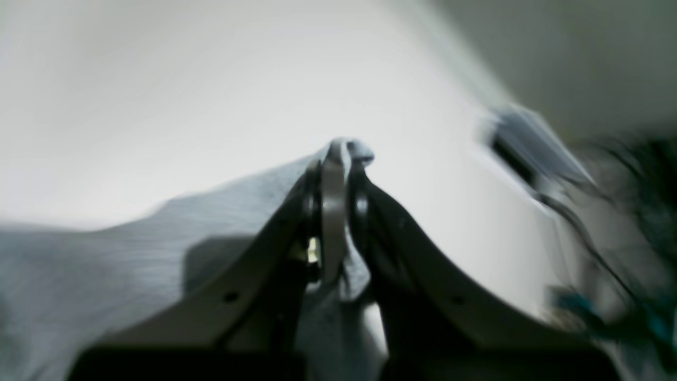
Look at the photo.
[INFO] the point at column 371, row 168 depth: 30.4 cm.
[INFO] foreground pick, the point at column 153, row 37 vs the point at column 424, row 141: The point at column 153, row 37.
[INFO] viewer distance to the point at column 171, row 23: 22.1 cm.
[INFO] measured depth of the point at column 488, row 265: 37.7 cm.
[INFO] the point at column 371, row 168 distance from the point at column 171, row 23: 21.0 cm.
